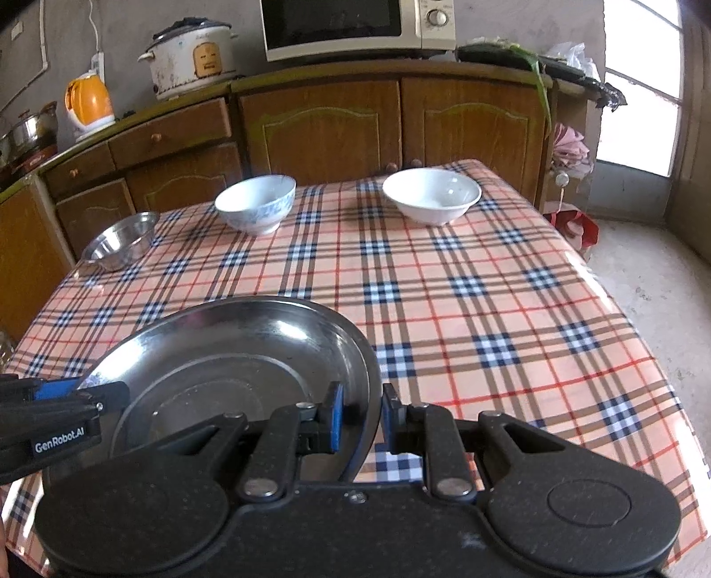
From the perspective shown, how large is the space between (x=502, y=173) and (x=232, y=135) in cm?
68.9

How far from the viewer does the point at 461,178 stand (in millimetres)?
504

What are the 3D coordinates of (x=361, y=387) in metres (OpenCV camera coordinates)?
(0.001, 0.034, 0.149)

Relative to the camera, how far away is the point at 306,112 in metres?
0.657

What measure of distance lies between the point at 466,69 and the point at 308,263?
0.596 meters

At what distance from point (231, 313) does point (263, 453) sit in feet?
0.546

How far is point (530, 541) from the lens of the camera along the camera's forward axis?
3.8 cm

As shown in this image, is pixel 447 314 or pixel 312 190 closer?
pixel 447 314

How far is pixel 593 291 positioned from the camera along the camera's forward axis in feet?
1.101

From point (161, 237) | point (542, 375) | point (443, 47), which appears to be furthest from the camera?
point (443, 47)

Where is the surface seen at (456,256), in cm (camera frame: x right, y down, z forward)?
(13.0, -7.5, 42.6)

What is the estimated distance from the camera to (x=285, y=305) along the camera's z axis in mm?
208

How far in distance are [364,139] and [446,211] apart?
0.392 m

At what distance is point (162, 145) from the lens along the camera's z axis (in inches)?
25.95

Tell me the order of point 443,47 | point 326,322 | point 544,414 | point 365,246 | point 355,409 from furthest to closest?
point 443,47, point 365,246, point 544,414, point 326,322, point 355,409

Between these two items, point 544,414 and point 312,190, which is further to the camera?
point 312,190

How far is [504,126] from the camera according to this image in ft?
2.171

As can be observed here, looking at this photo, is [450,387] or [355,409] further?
[450,387]

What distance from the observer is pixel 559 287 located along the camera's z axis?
353 millimetres

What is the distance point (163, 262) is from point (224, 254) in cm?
11.7

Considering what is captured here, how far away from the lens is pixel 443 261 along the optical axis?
419 millimetres

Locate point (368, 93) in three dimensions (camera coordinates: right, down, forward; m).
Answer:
(0.021, -0.494, 0.629)

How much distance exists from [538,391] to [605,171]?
177.9cm
